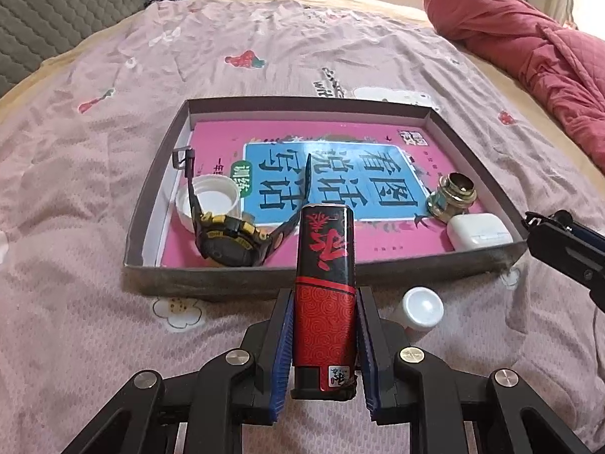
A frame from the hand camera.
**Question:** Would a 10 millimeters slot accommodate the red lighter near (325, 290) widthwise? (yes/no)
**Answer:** no

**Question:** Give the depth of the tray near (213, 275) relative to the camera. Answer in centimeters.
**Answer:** approximately 16.4 centimeters

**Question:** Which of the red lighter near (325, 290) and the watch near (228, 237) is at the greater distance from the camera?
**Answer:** the watch

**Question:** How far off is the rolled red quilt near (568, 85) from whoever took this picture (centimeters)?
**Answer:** approximately 59.9 centimeters

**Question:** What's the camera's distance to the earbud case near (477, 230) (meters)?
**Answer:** approximately 0.226 meters

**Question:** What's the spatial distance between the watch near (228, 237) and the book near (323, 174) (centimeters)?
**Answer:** approximately 13.2 centimeters

